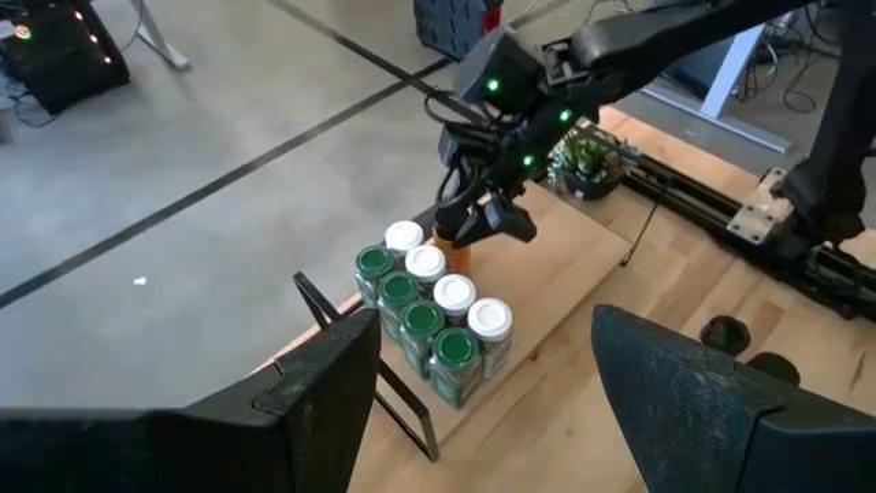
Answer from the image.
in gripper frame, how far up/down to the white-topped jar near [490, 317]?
down by 16.3 centimetres

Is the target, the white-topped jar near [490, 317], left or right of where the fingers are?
right

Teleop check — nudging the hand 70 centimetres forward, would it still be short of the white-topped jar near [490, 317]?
nope

